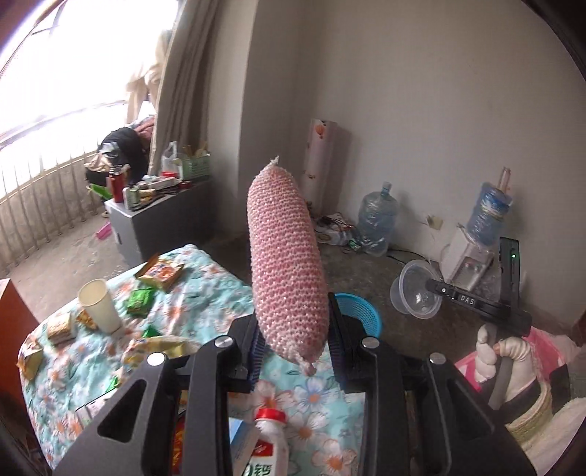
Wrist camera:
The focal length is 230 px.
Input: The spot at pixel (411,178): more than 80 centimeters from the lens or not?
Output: yes
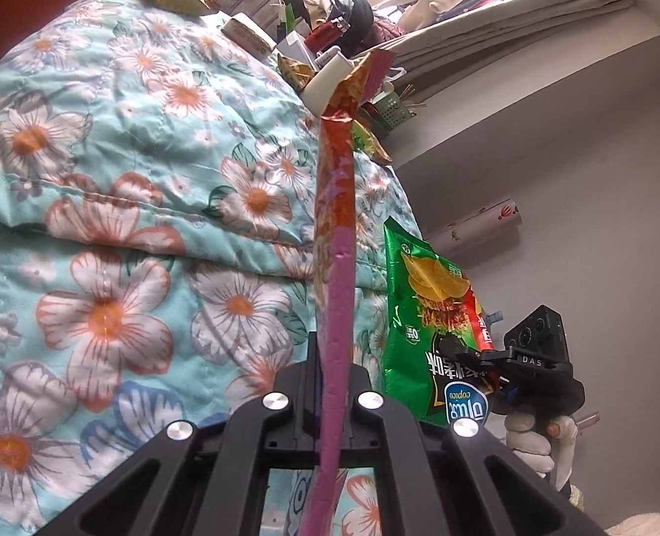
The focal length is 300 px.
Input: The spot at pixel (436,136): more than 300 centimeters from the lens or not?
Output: no
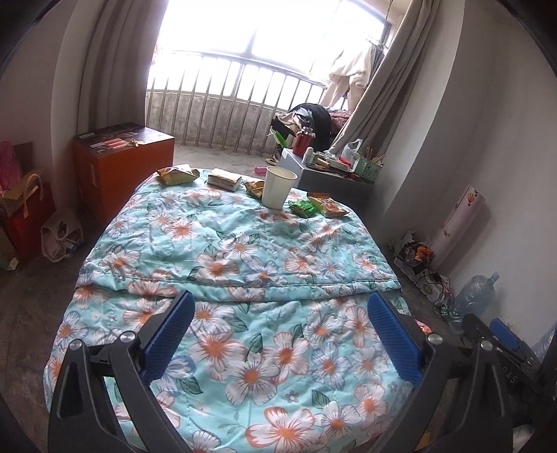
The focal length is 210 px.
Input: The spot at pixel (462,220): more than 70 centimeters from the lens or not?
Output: yes
